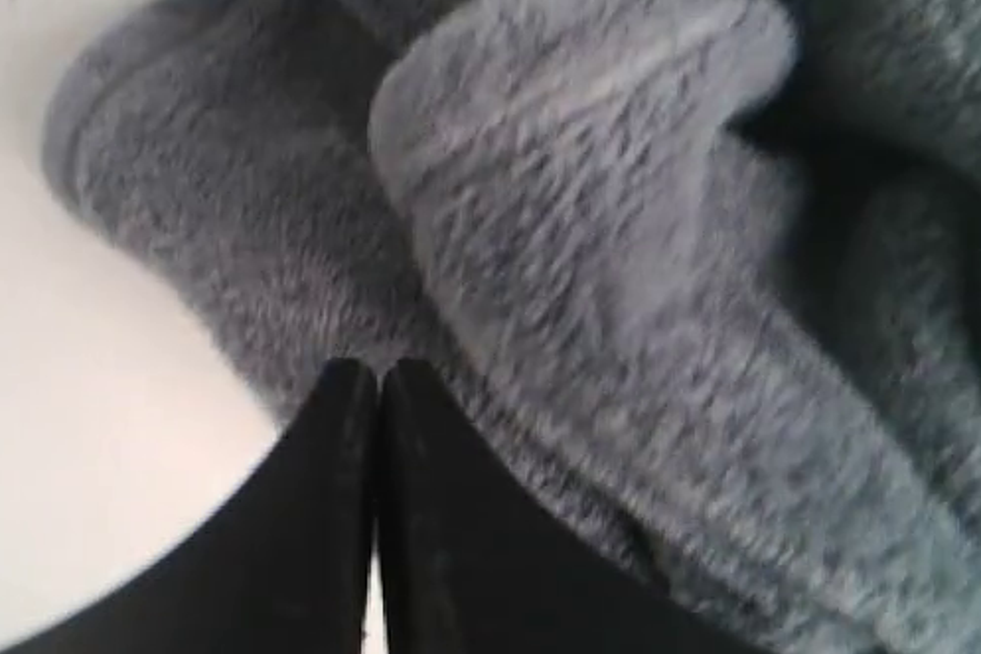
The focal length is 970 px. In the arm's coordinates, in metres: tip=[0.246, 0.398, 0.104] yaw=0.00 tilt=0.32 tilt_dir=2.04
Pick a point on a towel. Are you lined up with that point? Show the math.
Towel: at (624, 170)
Going straight down, the gripper lands at: (433, 317)
Offset right in the image ≈ 0.030 m
Offset up in the image ≈ 0.039 m
Image right, in the arm's axes = (cos(yaw), sin(yaw)) = (cos(0.00), sin(0.00)) = (1.000, 0.000)
Image up, in the arm's axes = (-sin(yaw), cos(yaw)) = (0.000, 1.000)
Move = offset right × image right + offset up × image up = 0.030 × (1.000, 0.000) + 0.039 × (0.000, 1.000) = (0.030, 0.039) m
New position = tip + move = (0.246, 0.398) + (0.030, 0.039) = (0.276, 0.437) m
Distance to move = √(0.030² + 0.039²) = 0.049 m
Lined up (within 0.02 m)? 0.049 ≥ 0.02, so no
